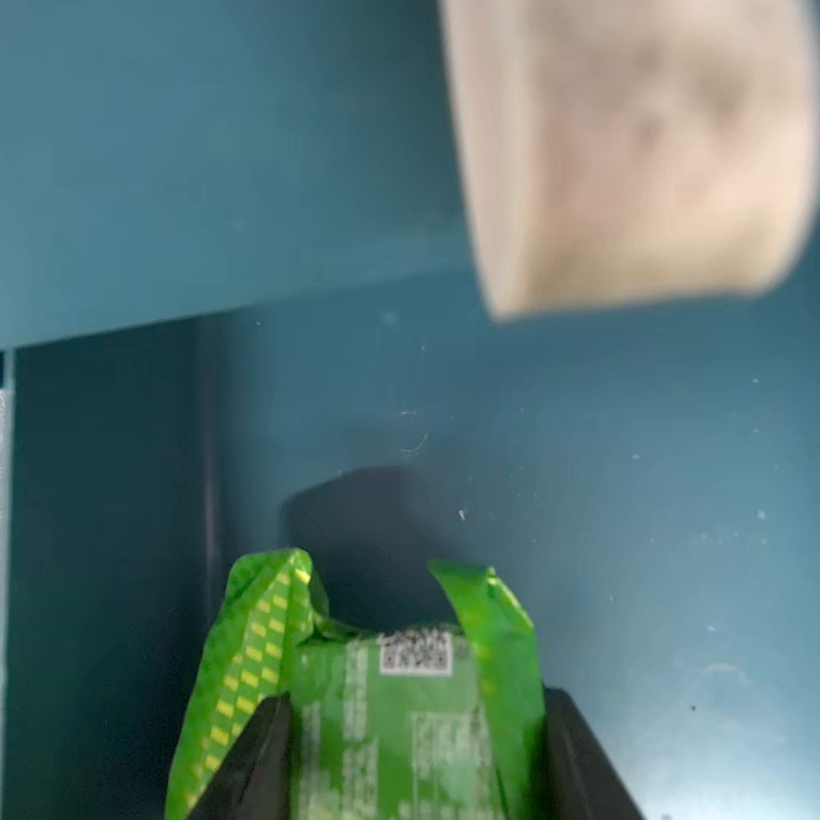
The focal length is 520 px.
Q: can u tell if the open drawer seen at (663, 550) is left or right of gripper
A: Right.
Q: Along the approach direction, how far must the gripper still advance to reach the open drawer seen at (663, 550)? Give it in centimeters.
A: It's 3.7 centimeters.
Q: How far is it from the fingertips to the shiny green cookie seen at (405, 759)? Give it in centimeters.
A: It measures 1.7 centimeters.
